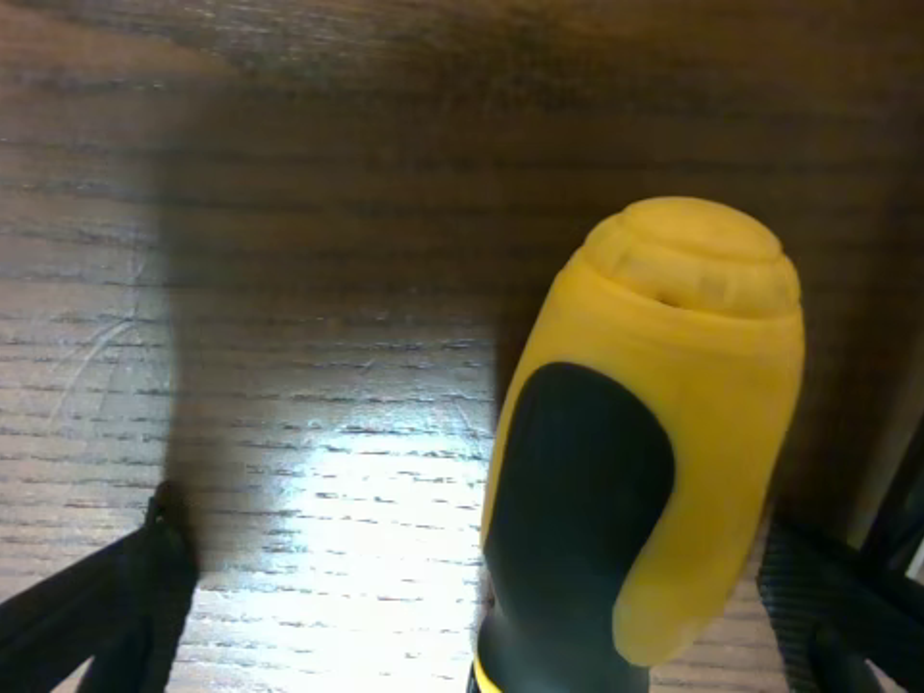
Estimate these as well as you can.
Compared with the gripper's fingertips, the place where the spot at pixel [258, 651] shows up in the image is lower.
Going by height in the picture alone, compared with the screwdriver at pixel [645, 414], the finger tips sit lower.
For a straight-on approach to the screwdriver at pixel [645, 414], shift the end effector 0.6 in right and 1.7 in up.
